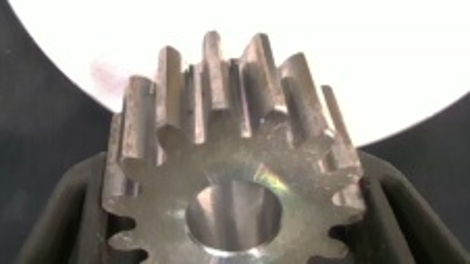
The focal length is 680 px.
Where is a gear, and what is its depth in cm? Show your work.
Position in the image: (233, 167)
Endpoints: (105, 180), (355, 157)
Apparent size = √((355 - 105)² + (180 - 157)²) = 251 px
Physical size ≈ 3.9 cm
Depth = focal length × physical size / apparent size = 680 × 3.9 / 251 = 10.6 cm
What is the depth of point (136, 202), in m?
0.105
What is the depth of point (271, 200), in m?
0.109
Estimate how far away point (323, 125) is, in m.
0.100
